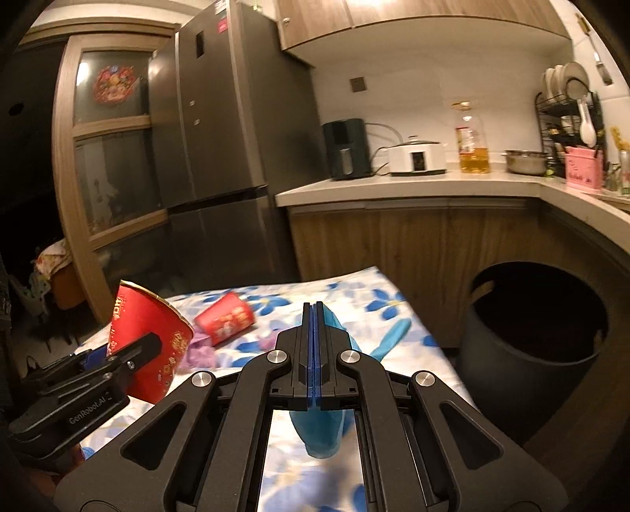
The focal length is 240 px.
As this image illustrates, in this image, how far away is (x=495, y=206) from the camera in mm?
602

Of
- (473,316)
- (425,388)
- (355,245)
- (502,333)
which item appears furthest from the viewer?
(355,245)

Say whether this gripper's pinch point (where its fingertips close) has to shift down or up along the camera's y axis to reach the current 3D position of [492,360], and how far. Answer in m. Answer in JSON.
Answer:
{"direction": "down", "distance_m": 0.070}

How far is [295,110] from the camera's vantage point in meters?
1.04

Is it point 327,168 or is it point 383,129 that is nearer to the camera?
point 383,129

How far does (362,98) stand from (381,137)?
25.6 cm

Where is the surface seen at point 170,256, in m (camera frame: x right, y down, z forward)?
(-0.863, 0.035, 1.287)

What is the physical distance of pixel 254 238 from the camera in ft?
3.00

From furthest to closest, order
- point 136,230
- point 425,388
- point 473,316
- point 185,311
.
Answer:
1. point 136,230
2. point 185,311
3. point 473,316
4. point 425,388

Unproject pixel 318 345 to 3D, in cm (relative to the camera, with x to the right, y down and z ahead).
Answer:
(0.3, 3.7, 9.0)

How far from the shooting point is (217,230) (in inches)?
38.92

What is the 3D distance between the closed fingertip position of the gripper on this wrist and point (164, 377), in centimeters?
13.4

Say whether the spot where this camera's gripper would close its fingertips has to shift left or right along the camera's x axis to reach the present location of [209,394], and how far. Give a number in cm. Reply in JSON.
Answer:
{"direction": "left", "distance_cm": 3.3}

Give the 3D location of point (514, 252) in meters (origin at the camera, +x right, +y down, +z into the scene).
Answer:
(0.701, 0.005, 0.610)

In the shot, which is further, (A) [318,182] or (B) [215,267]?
(A) [318,182]

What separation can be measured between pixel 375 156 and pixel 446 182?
1.951ft

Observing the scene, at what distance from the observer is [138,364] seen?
0.368 feet

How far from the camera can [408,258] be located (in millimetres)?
807

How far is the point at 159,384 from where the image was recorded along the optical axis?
13.6 centimetres

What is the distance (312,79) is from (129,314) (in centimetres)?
151.6

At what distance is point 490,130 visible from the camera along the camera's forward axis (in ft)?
2.89

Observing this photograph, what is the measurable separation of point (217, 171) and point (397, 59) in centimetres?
112.9

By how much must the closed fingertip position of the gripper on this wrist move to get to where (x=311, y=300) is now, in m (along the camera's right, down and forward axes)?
(-0.001, 0.060, 0.330)

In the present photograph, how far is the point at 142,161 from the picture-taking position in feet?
3.58

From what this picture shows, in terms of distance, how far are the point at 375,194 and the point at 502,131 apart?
915 mm

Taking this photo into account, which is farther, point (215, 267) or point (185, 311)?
point (215, 267)

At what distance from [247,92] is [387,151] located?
0.66 m
